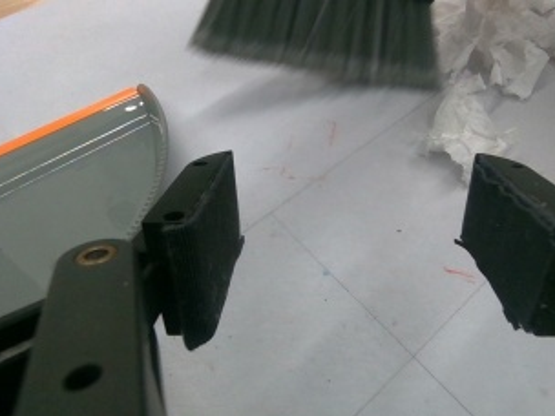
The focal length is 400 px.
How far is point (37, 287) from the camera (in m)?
0.177
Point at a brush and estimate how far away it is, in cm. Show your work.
Pixel: (356, 41)
Opposite edges: (190, 43), (433, 43)
Apparent size = 433 − 190 = 243 px
Actual size ≈ 12.9 cm
Depth = focal length × actual size ÷ apparent size = 400 × 12.9 ÷ 243 = 21.2 cm
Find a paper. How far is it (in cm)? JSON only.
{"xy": [464, 135], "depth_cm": 20.2}
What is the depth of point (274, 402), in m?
0.147
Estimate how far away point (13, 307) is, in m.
0.172
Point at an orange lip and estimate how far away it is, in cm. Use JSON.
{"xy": [125, 95], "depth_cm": 24.1}
